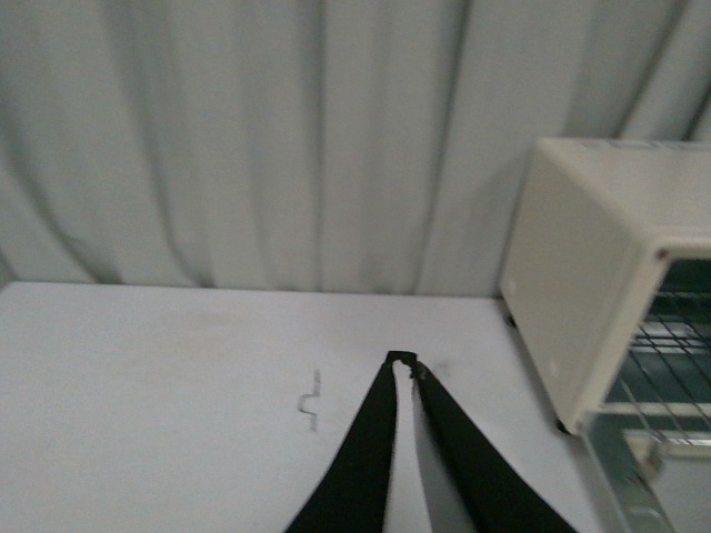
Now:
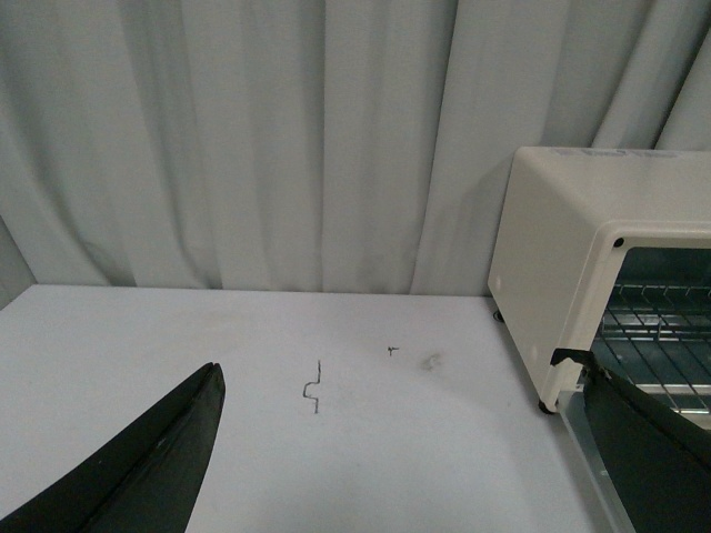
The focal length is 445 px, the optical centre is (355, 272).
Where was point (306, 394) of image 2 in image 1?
[302, 408]
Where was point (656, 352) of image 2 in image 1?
[686, 365]
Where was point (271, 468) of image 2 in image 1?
[263, 493]
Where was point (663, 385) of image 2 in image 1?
[696, 405]
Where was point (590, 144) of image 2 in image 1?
[616, 135]
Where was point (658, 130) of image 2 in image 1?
[692, 121]
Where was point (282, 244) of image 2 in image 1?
[279, 242]
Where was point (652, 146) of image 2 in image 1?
[686, 137]
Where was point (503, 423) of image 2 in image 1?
[518, 443]
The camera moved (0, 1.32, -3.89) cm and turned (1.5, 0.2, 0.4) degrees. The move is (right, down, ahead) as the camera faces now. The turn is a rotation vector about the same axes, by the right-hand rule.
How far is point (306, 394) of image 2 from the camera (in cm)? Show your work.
Same point in image 1: (302, 408)
Lens distortion: small
Corrected for the turn = (302, 408) rotated by (-1.5, -0.2, -0.4) degrees = (301, 421)
Shift in y = 421 - 394 = 27 px
Pixels from centre = 421 - 272 = 149 px
Depth = (focal length × move down - pixels from centre × move ahead) / shift = (445 × 1.32 - 149 × (-3.89)) / 27 = (587.4 - (-579.61)) / 27 = 1167.01 / 27 = 43.2 cm
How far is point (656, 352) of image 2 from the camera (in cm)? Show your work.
Same point in image 1: (686, 365)
Lens distortion: small
Corrected for the turn = (686, 365) rotated by (-1.5, -0.2, -0.4) degrees = (686, 375)
Shift in x = 686 - 656 = 30 px
Pixels from centre = 686 - 355 = 331 px
Depth = (focal length × move right - pixels from centre × move ahead) / shift = (445 × 0 - 331 × (-3.89)) / 30 = (0 - (-1287.59)) / 30 = 1287.59 / 30 = 42.9 cm
